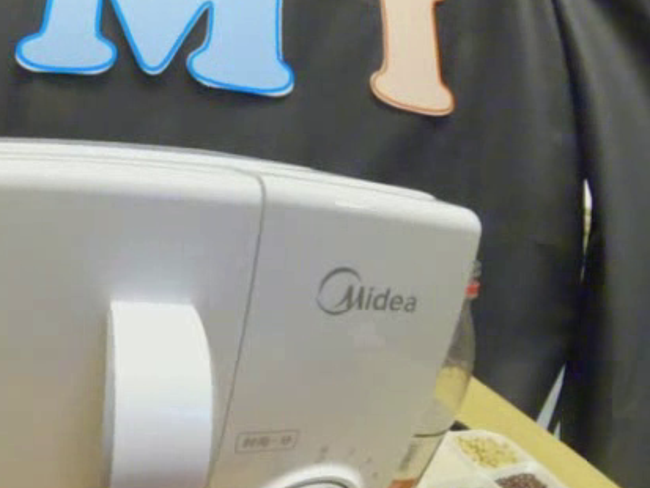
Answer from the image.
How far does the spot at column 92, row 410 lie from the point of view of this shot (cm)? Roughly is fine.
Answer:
11
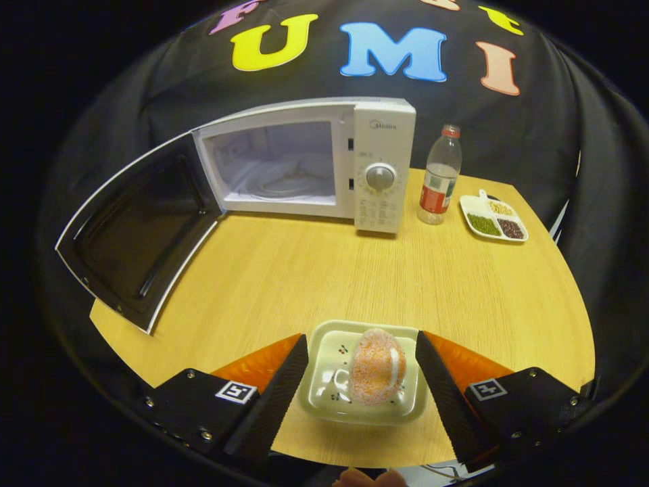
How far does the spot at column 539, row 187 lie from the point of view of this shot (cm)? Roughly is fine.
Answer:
48
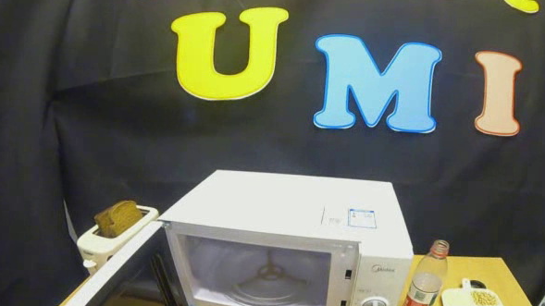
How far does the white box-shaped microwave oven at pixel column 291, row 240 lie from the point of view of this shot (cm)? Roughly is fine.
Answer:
41
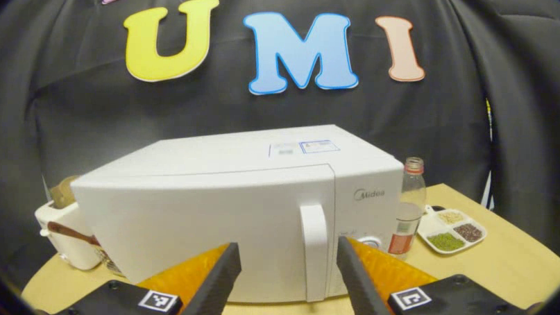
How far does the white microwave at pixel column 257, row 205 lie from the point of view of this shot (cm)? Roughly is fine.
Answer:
21
